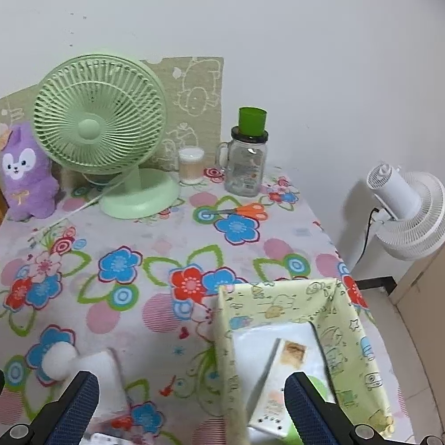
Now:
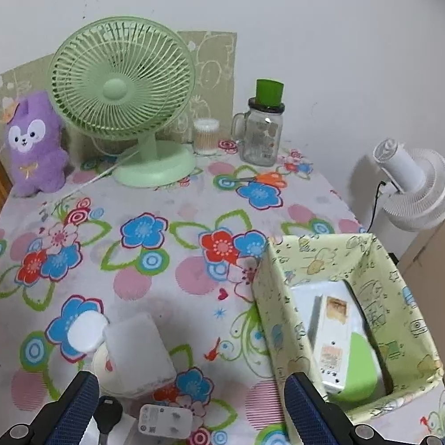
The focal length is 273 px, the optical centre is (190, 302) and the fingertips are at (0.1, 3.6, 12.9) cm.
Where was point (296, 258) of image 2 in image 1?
[251, 305]
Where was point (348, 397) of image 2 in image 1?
[291, 442]
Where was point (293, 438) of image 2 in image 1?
out of view
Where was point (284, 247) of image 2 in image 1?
[236, 295]
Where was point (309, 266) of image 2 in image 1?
[267, 311]
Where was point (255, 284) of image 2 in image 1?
[214, 325]
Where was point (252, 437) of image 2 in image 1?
out of view
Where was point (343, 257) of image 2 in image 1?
[305, 301]
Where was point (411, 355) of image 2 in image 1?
[363, 407]
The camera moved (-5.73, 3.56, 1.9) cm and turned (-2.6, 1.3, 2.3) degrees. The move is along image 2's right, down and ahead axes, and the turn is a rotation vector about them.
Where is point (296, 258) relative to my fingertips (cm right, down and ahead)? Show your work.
In image 1: (251, 305)
Lens distortion: too large to triangulate
Depth ≈ 28.8 cm
Right of the camera ≈ 11.9 cm
Down from the camera ≈ -4.9 cm
Offset = (right, down, depth) - fingertips = (11.9, -4.9, 28.8) - (0.1, 3.6, 12.9) = (11.8, -8.5, 15.9) cm
Between the fingers? no
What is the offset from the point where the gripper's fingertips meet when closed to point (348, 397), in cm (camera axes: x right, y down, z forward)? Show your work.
In image 1: (291, 442)
Lens distortion: too large to triangulate
Depth ≈ 24.8 cm
Right of the camera ≈ 17.1 cm
Down from the camera ≈ 10.3 cm
Offset = (right, down, depth) - fingertips = (17.1, 10.3, 24.8) - (0.1, 3.6, 12.9) = (17.0, 6.7, 11.9) cm
Between the fingers? no
